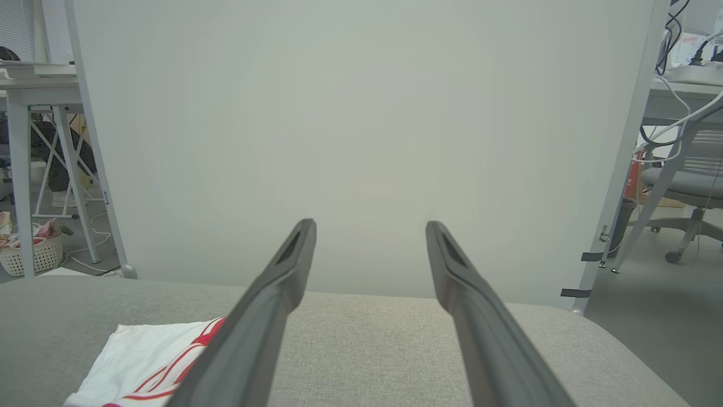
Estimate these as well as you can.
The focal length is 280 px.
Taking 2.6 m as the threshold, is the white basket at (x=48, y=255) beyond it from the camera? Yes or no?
no
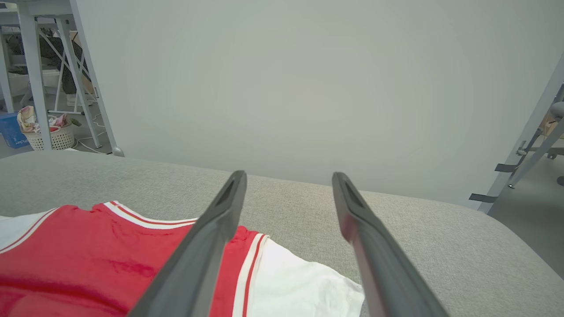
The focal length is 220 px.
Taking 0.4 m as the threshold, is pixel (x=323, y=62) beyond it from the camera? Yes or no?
yes
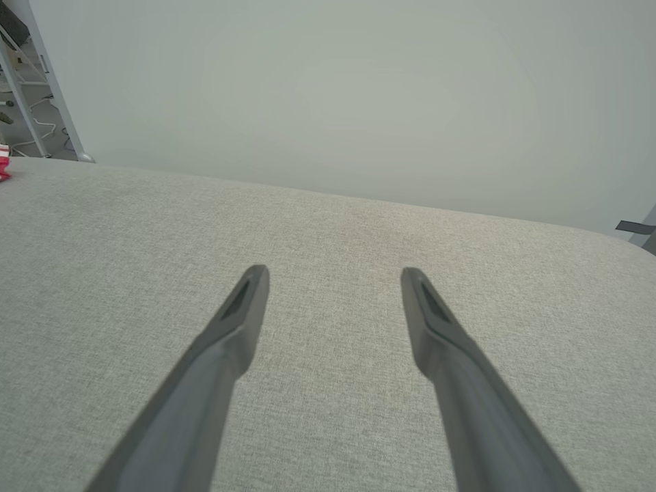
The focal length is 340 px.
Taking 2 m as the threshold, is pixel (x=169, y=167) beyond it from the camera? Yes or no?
no
